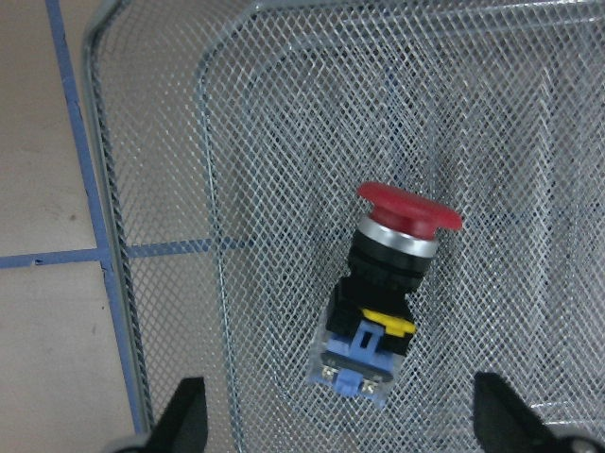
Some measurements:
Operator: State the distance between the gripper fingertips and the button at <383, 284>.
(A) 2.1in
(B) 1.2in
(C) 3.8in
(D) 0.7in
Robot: A
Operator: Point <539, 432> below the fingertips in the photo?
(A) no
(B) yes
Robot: B
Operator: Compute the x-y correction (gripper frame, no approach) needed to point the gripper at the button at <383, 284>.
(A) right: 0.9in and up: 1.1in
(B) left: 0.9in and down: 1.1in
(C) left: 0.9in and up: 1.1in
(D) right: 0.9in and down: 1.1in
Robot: A
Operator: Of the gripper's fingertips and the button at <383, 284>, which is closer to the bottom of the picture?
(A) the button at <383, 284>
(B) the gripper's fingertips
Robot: B
